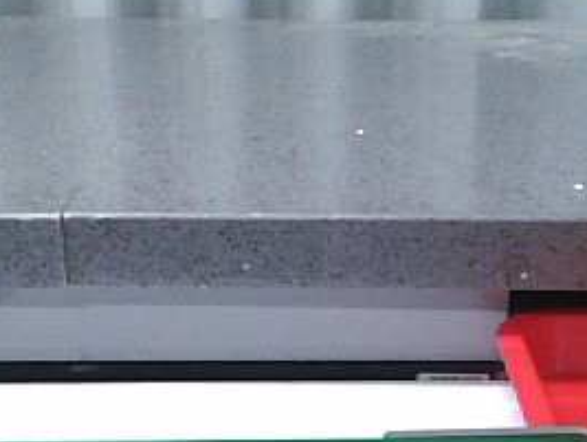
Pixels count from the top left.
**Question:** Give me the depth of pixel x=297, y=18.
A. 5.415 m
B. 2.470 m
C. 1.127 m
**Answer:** C

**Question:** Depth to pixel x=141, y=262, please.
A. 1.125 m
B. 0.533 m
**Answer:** B

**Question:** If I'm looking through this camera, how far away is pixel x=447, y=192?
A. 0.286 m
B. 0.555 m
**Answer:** B

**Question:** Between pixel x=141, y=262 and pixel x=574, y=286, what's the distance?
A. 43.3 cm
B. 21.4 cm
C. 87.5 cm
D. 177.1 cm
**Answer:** B

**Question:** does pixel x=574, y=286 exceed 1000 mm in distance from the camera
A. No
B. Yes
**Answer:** A

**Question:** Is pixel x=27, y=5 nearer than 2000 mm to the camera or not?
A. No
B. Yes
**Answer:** B

